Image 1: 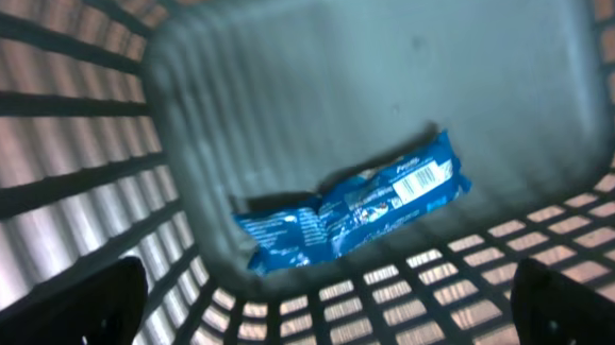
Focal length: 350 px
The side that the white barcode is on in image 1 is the right.
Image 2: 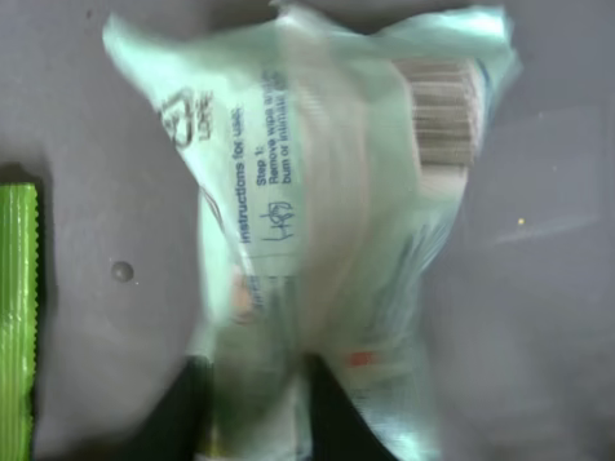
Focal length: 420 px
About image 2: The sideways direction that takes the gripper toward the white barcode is right.
